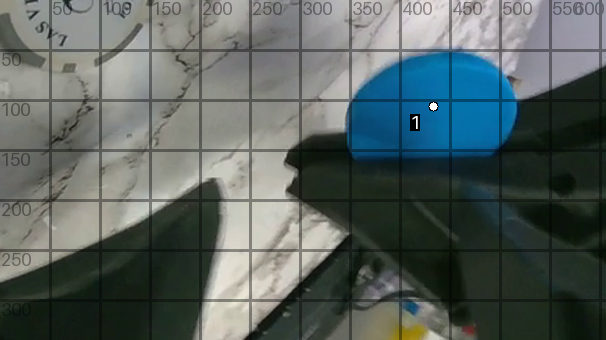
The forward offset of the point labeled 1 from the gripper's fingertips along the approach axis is 21 mm.
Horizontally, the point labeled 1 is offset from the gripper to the right.
